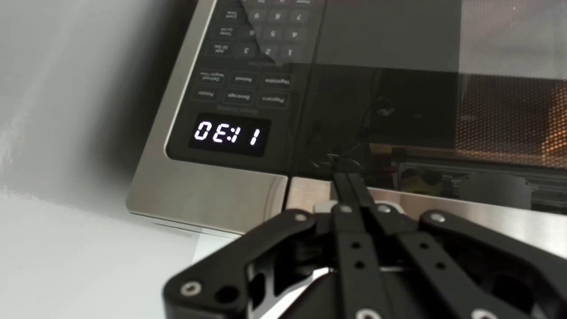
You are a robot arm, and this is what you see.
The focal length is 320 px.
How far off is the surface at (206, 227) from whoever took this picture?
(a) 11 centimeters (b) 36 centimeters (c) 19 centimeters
c
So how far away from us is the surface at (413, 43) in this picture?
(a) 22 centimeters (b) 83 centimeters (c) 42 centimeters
a
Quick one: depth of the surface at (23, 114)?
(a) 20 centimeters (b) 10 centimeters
a
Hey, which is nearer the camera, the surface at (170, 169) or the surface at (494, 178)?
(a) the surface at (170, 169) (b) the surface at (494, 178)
b
